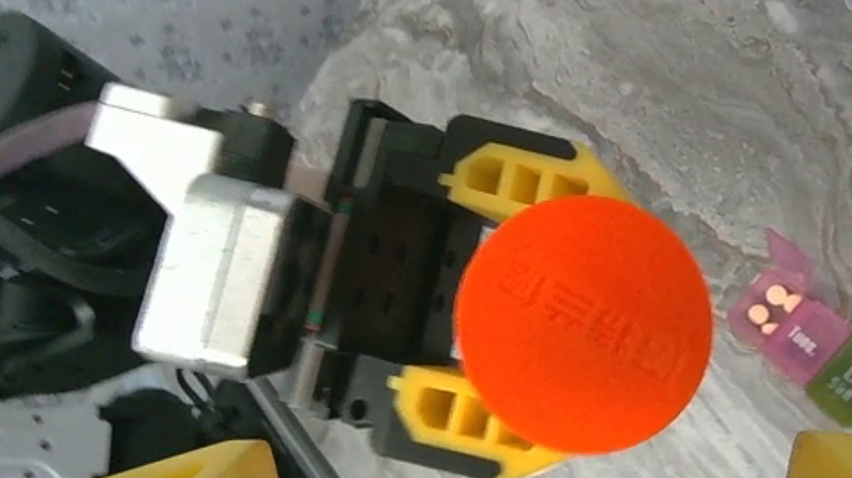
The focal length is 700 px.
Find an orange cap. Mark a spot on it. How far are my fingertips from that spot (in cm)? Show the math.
Where the fingertips would meet: pixel (533, 469), depth ≈ 9.3 cm
Orange cap: pixel (584, 310), depth ≈ 13.3 cm
Forward = object depth − fingertip depth = 13.3 − 9.3 = 4.0 cm
Right of the fingertips ≈ 1.0 cm
Down from the fingertips ≈ -1.5 cm
Total distance = √(forward² + right² + down²) = √(4.0² + 1.0² + (-1.5)²) = 4.4 cm
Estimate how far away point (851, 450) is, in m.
0.082
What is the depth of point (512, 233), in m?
0.136
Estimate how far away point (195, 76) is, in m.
0.726
